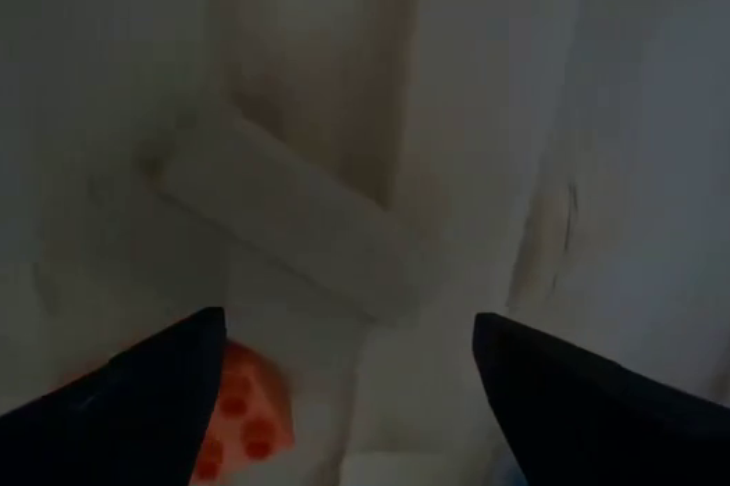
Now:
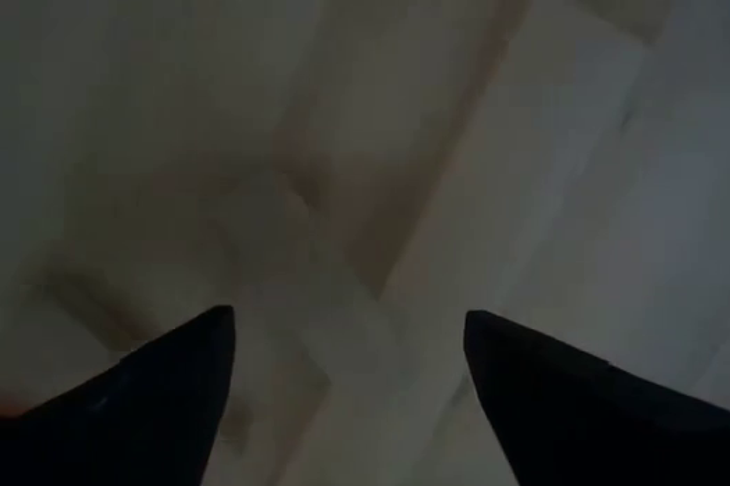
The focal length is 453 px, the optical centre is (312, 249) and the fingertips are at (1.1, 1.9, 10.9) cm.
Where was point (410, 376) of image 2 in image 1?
[453, 282]
